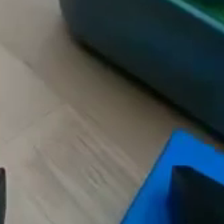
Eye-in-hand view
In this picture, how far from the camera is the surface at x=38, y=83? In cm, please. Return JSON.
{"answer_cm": 16.6}

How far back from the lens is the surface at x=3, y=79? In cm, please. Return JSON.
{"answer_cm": 16.3}

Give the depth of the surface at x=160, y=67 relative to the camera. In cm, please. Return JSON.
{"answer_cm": 15.3}

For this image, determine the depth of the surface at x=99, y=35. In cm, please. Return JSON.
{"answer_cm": 16.2}

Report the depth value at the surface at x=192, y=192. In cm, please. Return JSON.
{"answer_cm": 9.4}

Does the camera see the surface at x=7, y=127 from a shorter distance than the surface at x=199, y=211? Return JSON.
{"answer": false}

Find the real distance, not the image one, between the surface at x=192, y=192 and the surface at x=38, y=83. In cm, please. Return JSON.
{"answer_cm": 9.0}

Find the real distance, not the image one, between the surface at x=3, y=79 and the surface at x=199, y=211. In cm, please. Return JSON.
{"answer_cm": 9.9}

